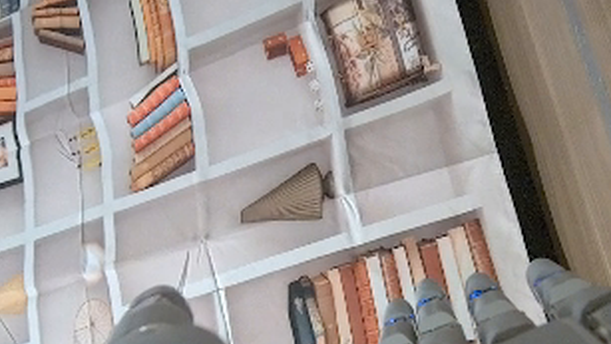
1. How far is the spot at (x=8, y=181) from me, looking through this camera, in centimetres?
77.1 centimetres
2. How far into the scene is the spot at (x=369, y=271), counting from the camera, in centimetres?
52.2 centimetres
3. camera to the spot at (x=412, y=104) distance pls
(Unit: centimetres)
57.0 centimetres
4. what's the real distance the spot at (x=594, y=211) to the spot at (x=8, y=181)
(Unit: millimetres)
822 millimetres
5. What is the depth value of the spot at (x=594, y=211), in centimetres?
34.9 centimetres
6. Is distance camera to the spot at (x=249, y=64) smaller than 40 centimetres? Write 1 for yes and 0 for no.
0
